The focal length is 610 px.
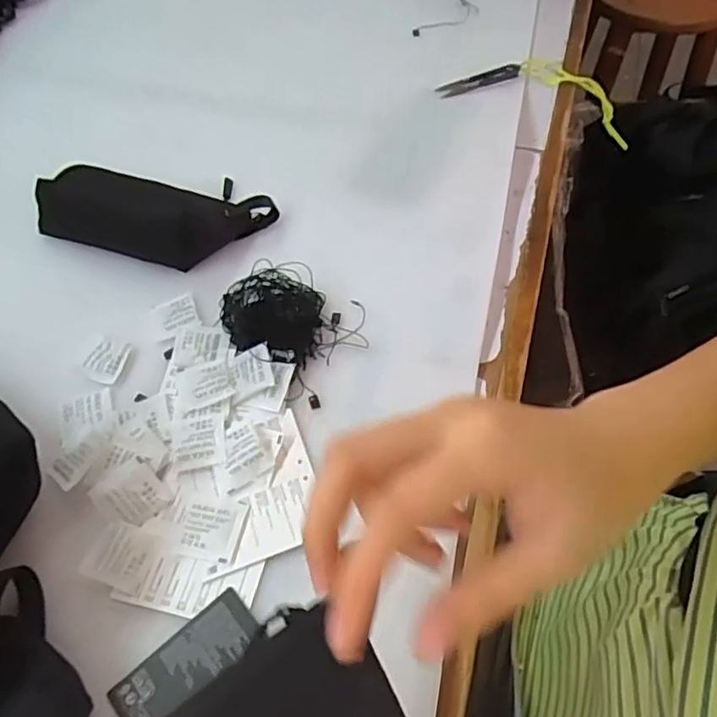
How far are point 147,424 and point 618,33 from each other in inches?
42.24

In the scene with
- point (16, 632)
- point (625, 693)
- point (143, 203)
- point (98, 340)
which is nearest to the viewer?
point (625, 693)

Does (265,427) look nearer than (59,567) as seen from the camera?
No

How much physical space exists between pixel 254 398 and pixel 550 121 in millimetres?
436

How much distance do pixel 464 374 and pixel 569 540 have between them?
0.267 metres

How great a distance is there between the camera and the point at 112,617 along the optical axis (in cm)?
37.6

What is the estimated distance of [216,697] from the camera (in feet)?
0.755

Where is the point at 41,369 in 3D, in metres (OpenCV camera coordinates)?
(-0.250, 0.008, 0.478)

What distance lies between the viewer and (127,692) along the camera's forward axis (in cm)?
35.3

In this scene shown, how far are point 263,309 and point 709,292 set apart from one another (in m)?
0.573

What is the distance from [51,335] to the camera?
50.8 centimetres

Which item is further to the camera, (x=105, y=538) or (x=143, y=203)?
(x=143, y=203)

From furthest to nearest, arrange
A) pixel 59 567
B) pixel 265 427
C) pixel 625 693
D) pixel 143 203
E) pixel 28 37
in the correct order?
pixel 28 37 → pixel 143 203 → pixel 265 427 → pixel 59 567 → pixel 625 693

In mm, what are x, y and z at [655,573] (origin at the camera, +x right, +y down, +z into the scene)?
(168, 122, 343)

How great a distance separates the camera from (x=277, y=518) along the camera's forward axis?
40.6 centimetres

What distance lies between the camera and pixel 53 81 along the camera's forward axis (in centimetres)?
72.1

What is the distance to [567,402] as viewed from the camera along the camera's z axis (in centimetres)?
66.7

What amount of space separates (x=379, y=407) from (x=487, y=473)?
0.862 feet

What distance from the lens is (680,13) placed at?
3.309ft

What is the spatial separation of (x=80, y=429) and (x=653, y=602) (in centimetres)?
38.8

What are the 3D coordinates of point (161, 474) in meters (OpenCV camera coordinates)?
(-0.137, 0.081, 0.423)

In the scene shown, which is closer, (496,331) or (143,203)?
(496,331)

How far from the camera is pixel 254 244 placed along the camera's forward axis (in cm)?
53.8
